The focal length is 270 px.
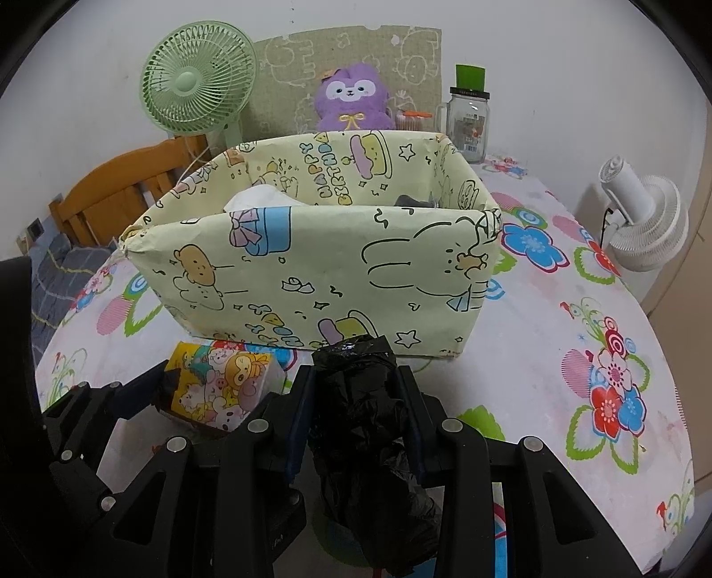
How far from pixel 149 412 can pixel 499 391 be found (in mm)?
228

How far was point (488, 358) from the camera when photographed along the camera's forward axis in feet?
0.51

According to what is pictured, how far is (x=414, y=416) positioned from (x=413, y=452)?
0.48 inches

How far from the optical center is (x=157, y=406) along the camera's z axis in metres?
0.12

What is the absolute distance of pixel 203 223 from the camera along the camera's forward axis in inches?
3.91

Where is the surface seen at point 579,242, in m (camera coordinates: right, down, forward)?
(0.268, -0.073, 0.238)

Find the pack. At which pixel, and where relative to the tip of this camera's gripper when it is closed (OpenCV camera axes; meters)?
(222, 383), offset (-0.070, 0.005, 0.000)

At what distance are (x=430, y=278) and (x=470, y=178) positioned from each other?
5.8 centimetres

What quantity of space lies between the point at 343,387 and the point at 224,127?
523mm

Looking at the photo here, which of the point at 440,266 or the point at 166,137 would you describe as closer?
the point at 440,266

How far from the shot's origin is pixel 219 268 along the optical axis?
114 mm

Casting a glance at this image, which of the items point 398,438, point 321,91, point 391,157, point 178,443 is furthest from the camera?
point 321,91

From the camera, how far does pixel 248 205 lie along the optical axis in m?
0.18

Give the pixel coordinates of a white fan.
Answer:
[641,222]

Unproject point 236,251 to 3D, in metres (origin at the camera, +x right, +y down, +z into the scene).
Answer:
(-0.049, -0.022, 0.107)

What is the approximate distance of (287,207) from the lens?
95mm

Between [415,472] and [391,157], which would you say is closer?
[415,472]

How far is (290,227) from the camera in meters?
0.10

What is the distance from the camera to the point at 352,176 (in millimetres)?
218
